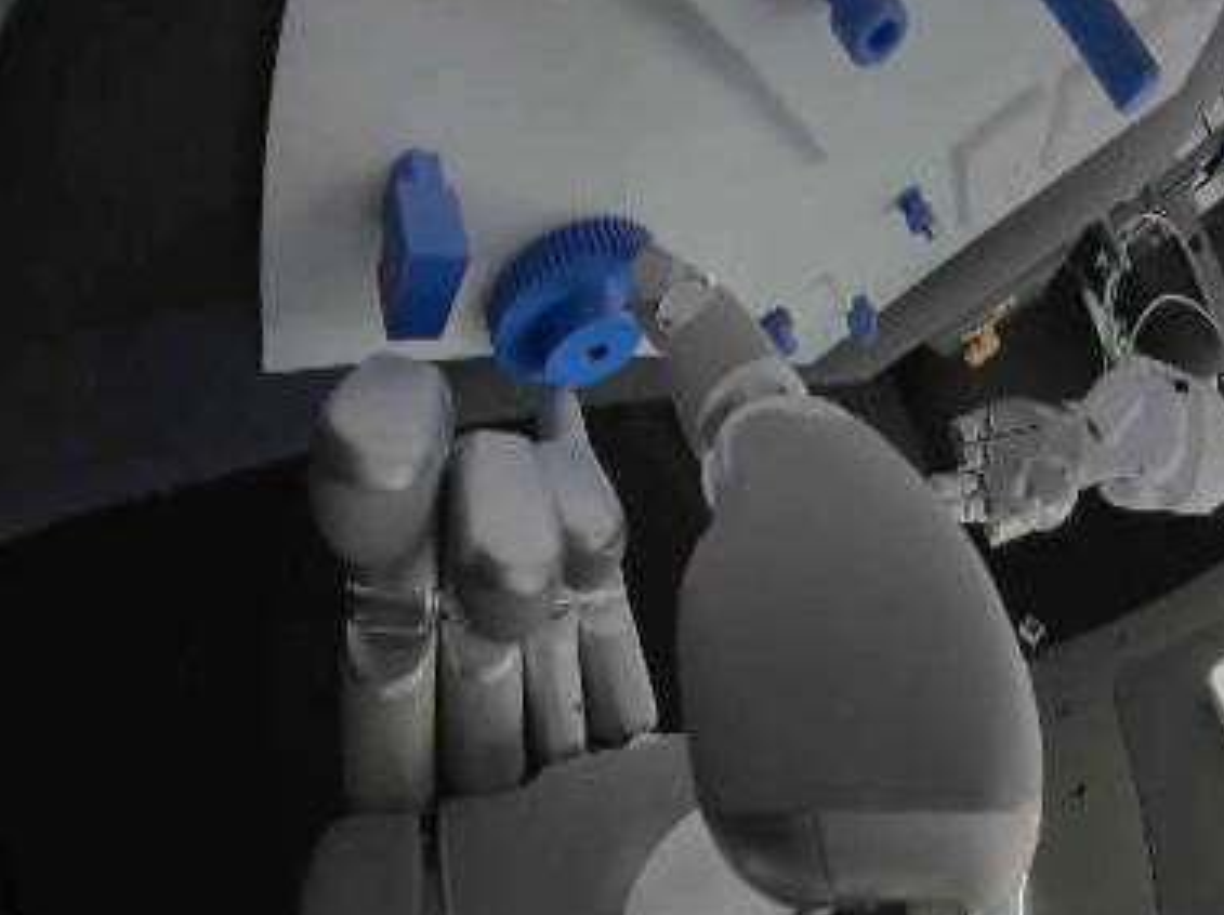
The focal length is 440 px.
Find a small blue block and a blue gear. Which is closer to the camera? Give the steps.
Small blue block: pixel (420, 241), depth ~ 6.5 cm
Blue gear: pixel (566, 306), depth ~ 12.0 cm
Comparison: 6.5 < 12.0
Closer: small blue block
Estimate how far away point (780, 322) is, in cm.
22.8
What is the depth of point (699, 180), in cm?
12.0
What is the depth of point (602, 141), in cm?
9.3
